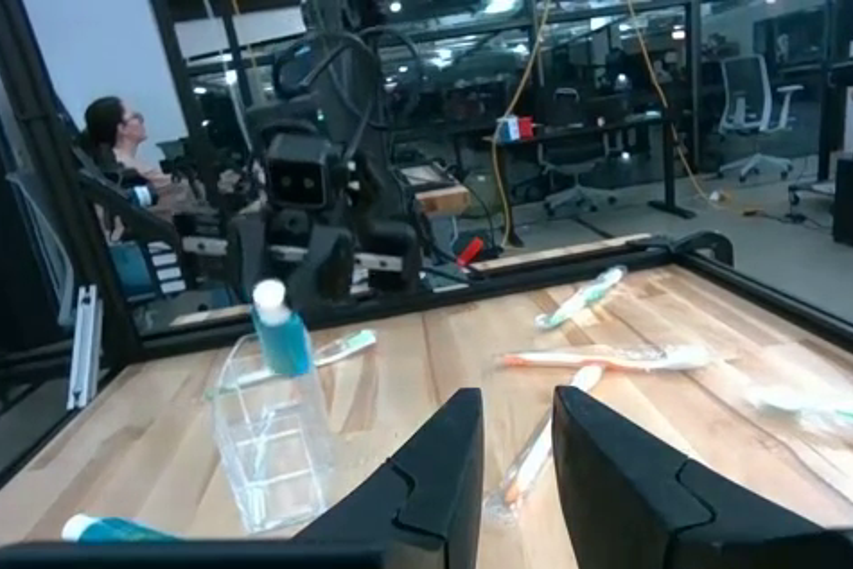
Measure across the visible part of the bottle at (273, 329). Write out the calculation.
Actual size ≈ 3.0 cm
Edge pixels: (257, 335), (303, 320)
Size in pixels = √((303 − 257)² + (335 − 320)²) = 48 px
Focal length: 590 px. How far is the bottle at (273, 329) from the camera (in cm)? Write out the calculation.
Distance from the camera = focal length × actual size / size in pixels = 590 × 3.0 / 48 = 36.9 cm
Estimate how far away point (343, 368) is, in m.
0.62
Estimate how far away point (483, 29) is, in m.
4.06
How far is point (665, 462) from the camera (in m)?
0.08
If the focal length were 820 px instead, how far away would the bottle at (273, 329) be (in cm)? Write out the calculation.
Distance from the camera = focal length × actual size / size in pixels = 820 × 3.0 / 48 = 51.2 cm
